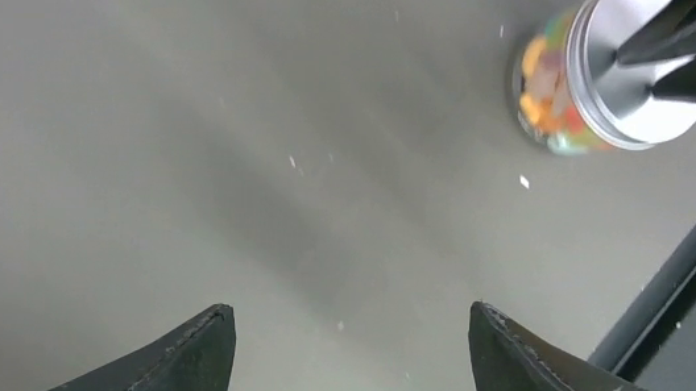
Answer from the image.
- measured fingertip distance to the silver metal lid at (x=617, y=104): 18.6 cm
